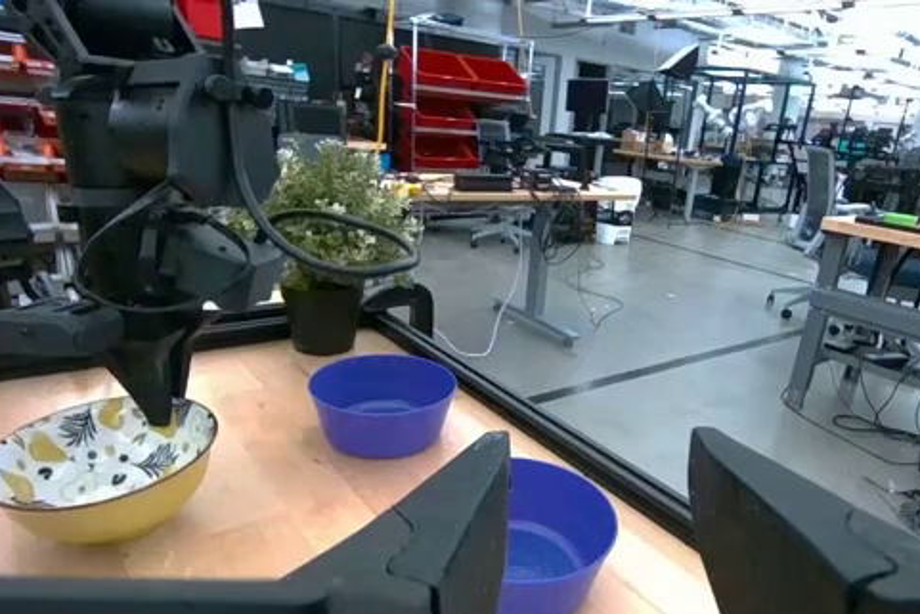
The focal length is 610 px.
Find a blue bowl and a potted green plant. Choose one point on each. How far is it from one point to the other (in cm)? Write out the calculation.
Blue bowl: at (381, 393), depth ≈ 56.2 cm
Potted green plant: at (329, 180), depth ≈ 58.6 cm
Gap across the image ≈ 21.0 cm
Depth gap = 58.6 - 56.2 = 2.4 cm
Distance = sqrt(gap across the image^2 + depth gap^2) = sqrt(21.0^2 + 2.4^2) = 21.1 cm
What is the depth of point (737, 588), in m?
0.084
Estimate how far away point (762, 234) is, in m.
5.724
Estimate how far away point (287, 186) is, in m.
0.574
